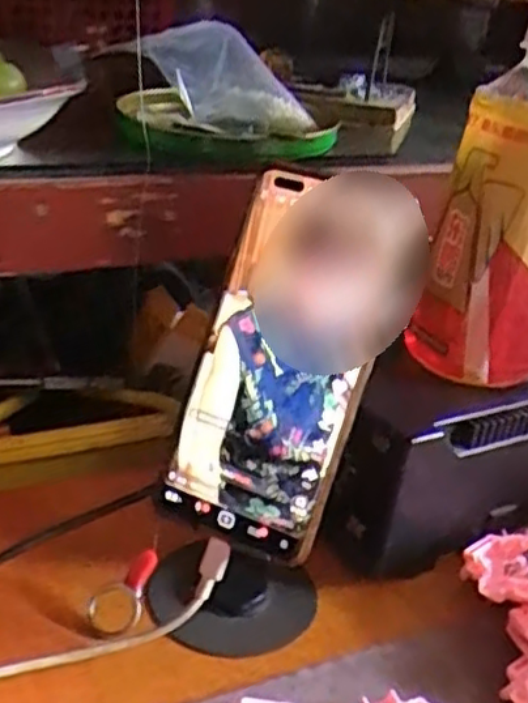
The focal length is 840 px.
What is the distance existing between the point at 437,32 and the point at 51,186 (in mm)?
463

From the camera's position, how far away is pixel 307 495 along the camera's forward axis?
0.353 m

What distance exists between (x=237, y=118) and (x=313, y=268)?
0.194 meters

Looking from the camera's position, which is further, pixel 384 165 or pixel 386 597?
pixel 384 165

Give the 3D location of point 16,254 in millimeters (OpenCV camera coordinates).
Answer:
(-124, -49, 420)

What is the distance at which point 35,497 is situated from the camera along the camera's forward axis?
490 mm

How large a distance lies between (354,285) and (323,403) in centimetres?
5.8

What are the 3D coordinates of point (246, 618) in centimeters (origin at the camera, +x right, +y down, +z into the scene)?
(-0.8, 12.7, 39.5)

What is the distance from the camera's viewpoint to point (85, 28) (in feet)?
2.433

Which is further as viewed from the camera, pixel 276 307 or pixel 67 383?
pixel 67 383

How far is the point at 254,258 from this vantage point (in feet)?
1.262

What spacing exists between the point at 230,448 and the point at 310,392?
0.044 metres

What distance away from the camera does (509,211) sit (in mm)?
414

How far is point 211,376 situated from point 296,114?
218mm

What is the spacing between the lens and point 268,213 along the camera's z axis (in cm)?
38.2

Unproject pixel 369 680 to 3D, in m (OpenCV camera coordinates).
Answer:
(0.047, 0.146, 0.367)

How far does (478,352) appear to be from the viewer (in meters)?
0.442

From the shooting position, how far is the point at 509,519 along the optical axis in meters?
0.464

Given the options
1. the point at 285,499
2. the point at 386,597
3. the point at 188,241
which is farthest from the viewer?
the point at 188,241

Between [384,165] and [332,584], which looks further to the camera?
[384,165]

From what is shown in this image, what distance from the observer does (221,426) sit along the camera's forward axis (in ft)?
1.228

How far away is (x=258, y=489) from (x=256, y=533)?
0.019 m

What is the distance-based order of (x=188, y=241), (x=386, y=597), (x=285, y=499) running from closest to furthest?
(x=285, y=499) < (x=386, y=597) < (x=188, y=241)
